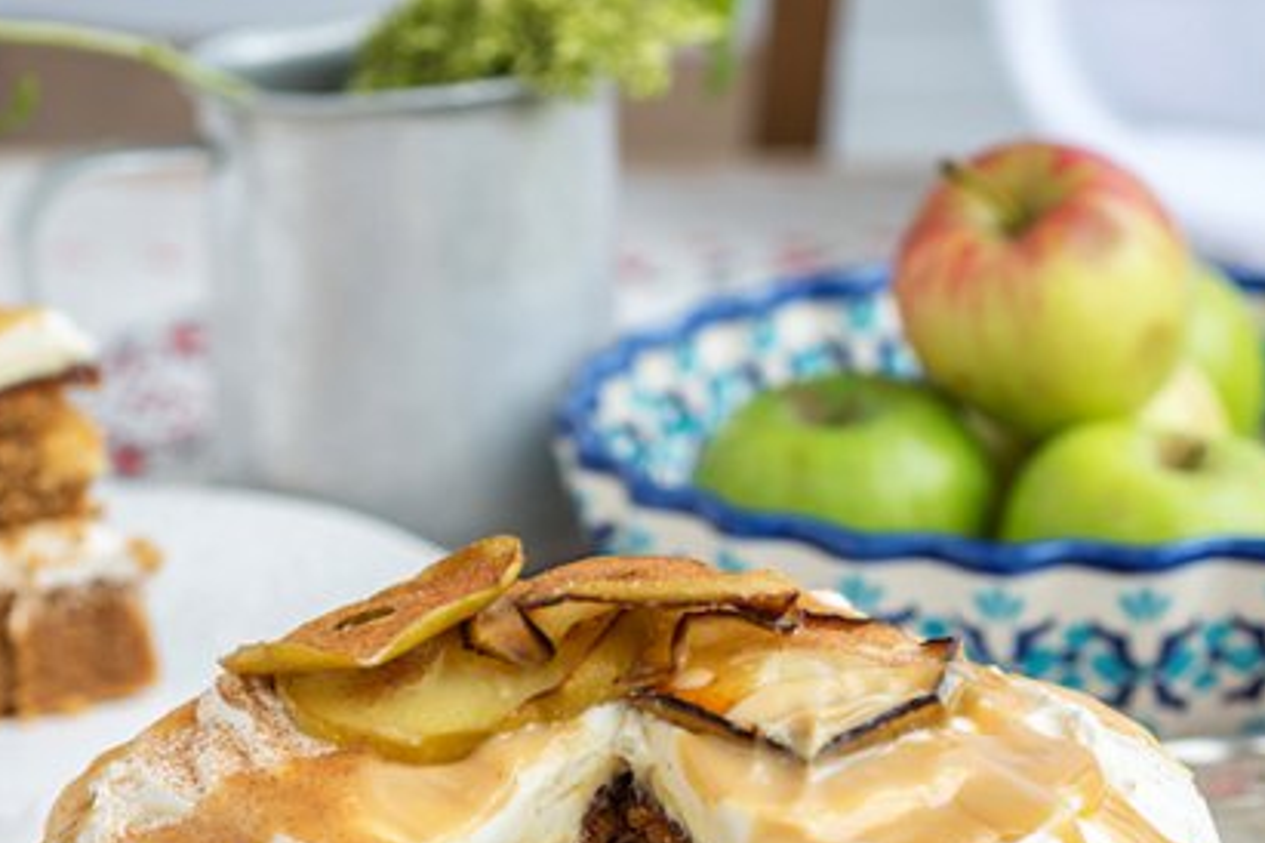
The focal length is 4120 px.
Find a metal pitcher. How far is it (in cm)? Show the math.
Pixel: (398, 284)
Edges: (275, 32), (534, 555)
Size in pixels = sqrt((534 - 275)**2 + (555 - 32)**2) = 584 px
True size ~ 14.9 cm
Depth = focal length * true size / size in pixels = 4120 * 14.9 / 584 = 105.1 cm
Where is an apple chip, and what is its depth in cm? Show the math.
Pixel: (447, 696)
Edges: (293, 715), (629, 669)
Size in pixels = sqrt((629 - 293)**2 + (715 - 669)**2) = 339 px
True size ~ 6.3 cm
Depth = focal length * true size / size in pixels = 4120 * 6.3 / 339 = 76.6 cm
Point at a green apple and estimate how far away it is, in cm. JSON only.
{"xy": [1155, 487], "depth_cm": 93.3}
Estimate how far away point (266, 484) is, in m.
1.08
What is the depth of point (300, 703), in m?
0.77
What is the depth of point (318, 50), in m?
1.10
